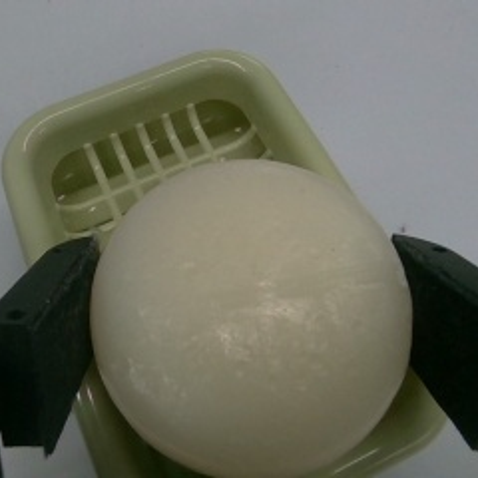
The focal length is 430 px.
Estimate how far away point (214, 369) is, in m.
0.070
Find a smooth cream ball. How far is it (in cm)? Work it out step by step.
Pixel: (249, 303)
Edge pixels: (92, 318), (409, 318)
Apparent size = 409 − 92 = 317 px
Physical size ≈ 5.8 cm
Depth = focal length × physical size / apparent size = 430 × 5.8 / 317 = 7.9 cm
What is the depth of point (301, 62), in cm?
17.1
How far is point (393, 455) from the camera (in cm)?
9.3
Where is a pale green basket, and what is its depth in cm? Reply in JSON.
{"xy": [204, 110], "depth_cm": 14.1}
